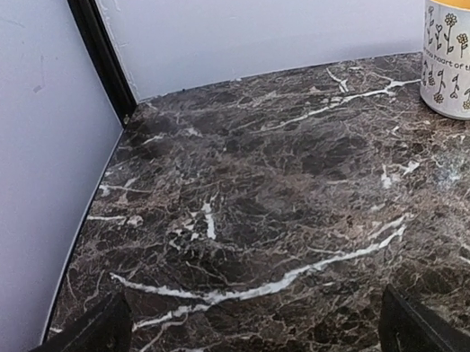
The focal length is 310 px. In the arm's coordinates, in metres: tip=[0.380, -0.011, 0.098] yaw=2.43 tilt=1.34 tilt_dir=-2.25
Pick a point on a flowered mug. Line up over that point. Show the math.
Flowered mug: at (468, 26)
Going straight down, the gripper lands: below the picture
Gap right in the picture ≈ 0.197 m
Gap up in the picture ≈ 0.188 m
Picture right, in the arm's axes = (cos(yaw), sin(yaw)) = (cos(2.43), sin(2.43)) = (-0.757, 0.653)
Picture up, in the arm's axes = (-sin(yaw), cos(yaw)) = (-0.653, -0.757)
Move = gap right × picture right + gap up × picture up = 0.197 × (-0.757, 0.653) + 0.188 × (-0.653, -0.757) = (-0.272, -0.014) m
Target = tip + move = (0.380, -0.011) + (-0.272, -0.014) = (0.108, -0.025) m
Distance to move = √((-0.272)² + (-0.014)²) = 0.272 m
Lined up already (within 0.02 m)? 0.272 ≥ 0.02, so no
